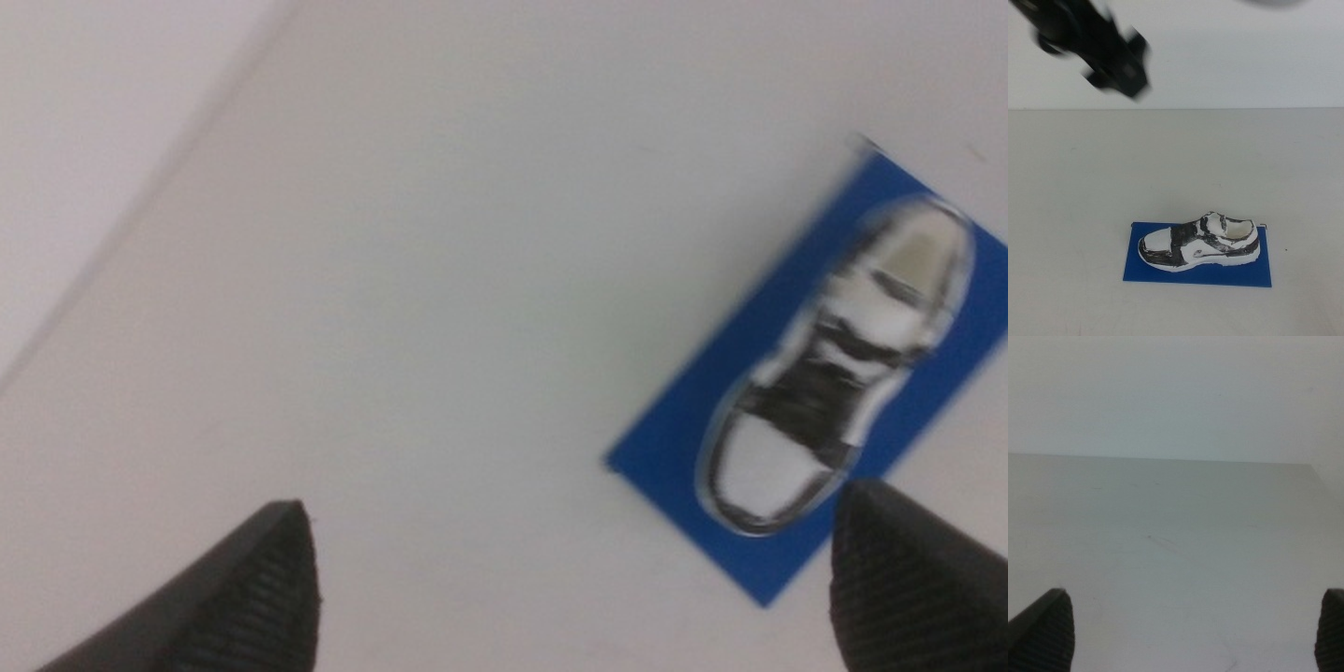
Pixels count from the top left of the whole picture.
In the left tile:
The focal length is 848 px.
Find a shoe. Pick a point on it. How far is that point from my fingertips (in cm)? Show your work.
Where the fingertips would meet: pixel (589, 546), depth ≈ 11.9 cm
Shoe: pixel (826, 366), depth ≈ 33.4 cm
Forward = object depth − fingertip depth = 33.4 − 11.9 = 21.5 cm
Right of the fingertips ≈ 10.0 cm
Down from the fingertips ≈ -1.9 cm
Total distance = √(forward² + right² + down²) = √(21.5² + 10.0² + (-1.9)²) = 23.8 cm
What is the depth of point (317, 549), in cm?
43.5
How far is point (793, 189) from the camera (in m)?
0.41
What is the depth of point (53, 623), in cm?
46.1
